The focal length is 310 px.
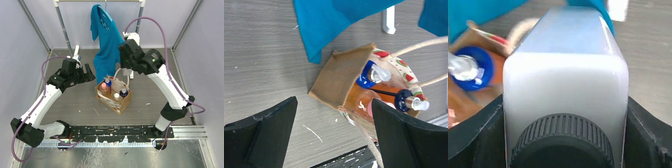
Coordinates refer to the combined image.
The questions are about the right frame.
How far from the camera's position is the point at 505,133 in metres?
0.12

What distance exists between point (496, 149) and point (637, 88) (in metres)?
0.43

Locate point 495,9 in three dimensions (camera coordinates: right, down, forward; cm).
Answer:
(-10.7, -12.4, 50.8)

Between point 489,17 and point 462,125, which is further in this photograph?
point 489,17

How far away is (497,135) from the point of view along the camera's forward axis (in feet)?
0.37

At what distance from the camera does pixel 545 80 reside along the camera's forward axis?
11.2 centimetres

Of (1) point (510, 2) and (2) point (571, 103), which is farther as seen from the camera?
(1) point (510, 2)

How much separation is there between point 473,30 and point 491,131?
0.933ft

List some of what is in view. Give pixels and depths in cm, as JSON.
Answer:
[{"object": "white rectangular bottle", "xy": [564, 82], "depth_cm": 11.1}]

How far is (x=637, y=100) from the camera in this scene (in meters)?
0.51

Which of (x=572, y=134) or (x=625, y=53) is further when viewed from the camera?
(x=625, y=53)

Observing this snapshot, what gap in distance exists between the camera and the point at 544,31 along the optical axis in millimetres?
149

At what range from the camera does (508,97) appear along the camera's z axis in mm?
116

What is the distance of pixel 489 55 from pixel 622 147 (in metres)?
0.29

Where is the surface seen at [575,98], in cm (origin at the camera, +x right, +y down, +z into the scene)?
(0.6, 0.5, 11.3)

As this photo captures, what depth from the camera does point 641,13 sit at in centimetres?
51.0

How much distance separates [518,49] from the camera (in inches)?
4.75

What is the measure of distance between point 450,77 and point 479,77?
37mm
